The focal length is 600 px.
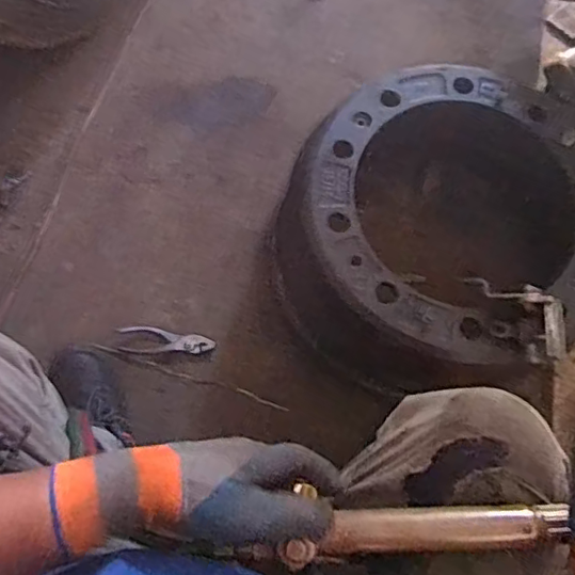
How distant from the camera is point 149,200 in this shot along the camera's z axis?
3.344 feet

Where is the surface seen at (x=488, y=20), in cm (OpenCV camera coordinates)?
(37.1, -49.5, 109.2)

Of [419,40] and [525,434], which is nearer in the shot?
[525,434]

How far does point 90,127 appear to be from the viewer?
1.032 meters

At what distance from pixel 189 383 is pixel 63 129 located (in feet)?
1.650

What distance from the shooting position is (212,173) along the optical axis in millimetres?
1038

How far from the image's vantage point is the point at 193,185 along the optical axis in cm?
102.8

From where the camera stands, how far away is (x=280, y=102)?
1.061 meters

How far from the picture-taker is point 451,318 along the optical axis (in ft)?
2.351

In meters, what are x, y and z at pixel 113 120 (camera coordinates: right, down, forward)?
(-0.318, -0.306, 1.046)

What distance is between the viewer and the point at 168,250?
0.990 m

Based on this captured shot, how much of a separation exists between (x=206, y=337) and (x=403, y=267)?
1.153 ft

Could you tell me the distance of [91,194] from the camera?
100.7 centimetres

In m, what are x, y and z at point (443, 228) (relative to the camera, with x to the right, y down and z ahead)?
(0.248, -0.096, 0.970)

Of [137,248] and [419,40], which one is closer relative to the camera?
[137,248]

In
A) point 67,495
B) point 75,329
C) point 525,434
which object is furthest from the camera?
point 75,329

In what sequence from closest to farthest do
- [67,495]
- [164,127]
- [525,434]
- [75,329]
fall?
[67,495]
[525,434]
[75,329]
[164,127]

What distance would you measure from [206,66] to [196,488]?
2.885ft

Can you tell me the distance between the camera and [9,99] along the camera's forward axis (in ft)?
3.239

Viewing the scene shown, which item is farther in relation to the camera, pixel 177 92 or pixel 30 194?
pixel 177 92

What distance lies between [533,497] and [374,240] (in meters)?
0.629

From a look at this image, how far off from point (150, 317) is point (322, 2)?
2.327ft

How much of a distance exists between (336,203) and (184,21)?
0.597 m
